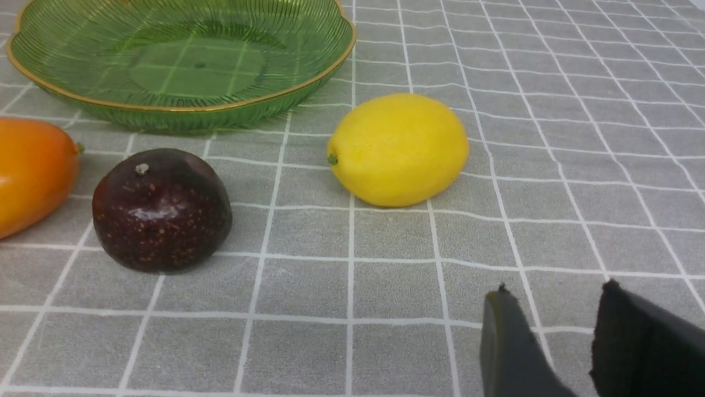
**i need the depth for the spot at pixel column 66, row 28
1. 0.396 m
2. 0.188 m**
1. 0.396 m

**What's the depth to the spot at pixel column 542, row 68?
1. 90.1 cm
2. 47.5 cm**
2. 47.5 cm

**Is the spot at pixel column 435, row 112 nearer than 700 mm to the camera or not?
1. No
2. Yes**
2. Yes

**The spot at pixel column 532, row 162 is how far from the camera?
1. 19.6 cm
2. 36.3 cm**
2. 36.3 cm

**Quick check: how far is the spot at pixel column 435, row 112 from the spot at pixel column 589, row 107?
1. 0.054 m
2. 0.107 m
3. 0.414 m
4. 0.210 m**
4. 0.210 m

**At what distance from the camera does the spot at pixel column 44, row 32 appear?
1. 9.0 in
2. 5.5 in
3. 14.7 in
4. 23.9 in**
3. 14.7 in

